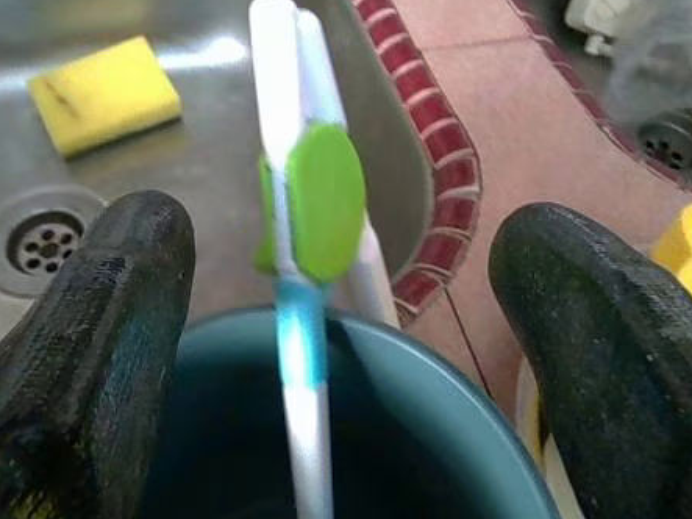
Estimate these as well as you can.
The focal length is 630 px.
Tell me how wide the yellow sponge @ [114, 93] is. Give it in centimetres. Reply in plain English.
The estimated width of the yellow sponge @ [114, 93] is 9 centimeters.

